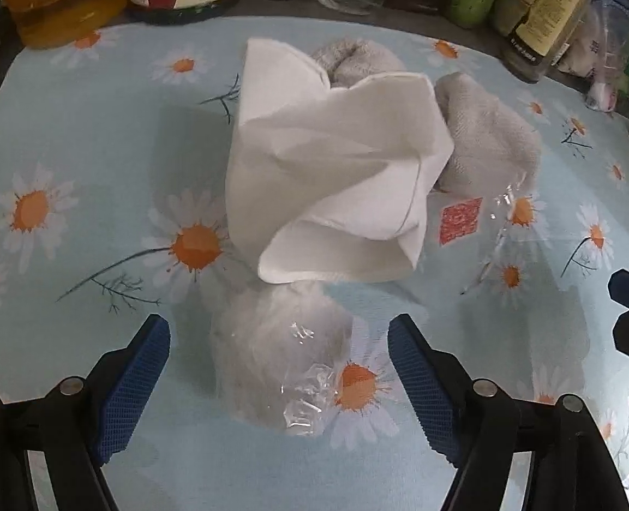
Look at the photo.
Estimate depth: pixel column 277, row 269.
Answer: 10.1 centimeters
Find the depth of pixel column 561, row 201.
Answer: 21.3 centimeters
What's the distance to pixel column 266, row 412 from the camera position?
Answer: 10.2 centimeters
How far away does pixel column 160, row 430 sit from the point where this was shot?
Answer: 12.5 centimeters
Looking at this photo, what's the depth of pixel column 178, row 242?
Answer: 15.2 centimeters
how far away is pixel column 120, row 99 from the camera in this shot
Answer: 17.0 centimeters
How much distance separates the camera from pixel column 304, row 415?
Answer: 10.1 centimeters
